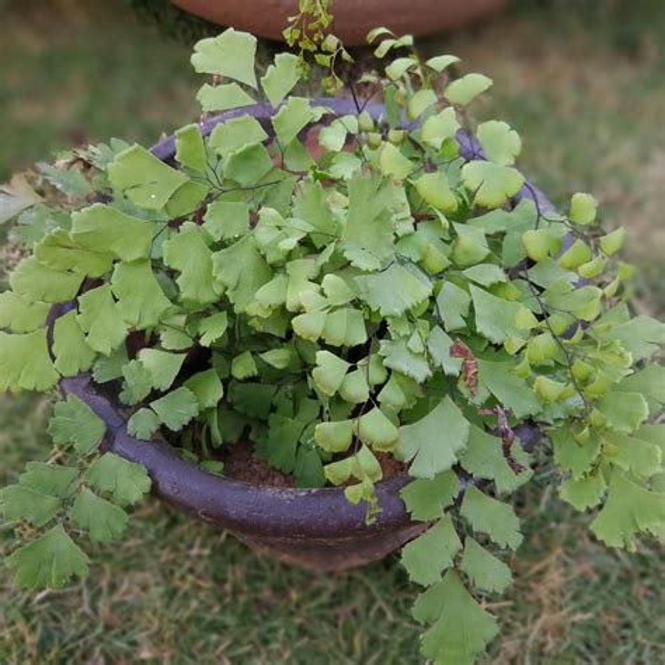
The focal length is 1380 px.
Any idea how wide the terracotta pot at (272, 507) is in cm? Answer: about 24.6 cm
Looking at this picture, how long is the green leaf at (369, 219) in cm? Answer: about 4.9 cm
What's the z-distance of the green leaf at (369, 219) from the camera in cm? Answer: about 72.4 cm
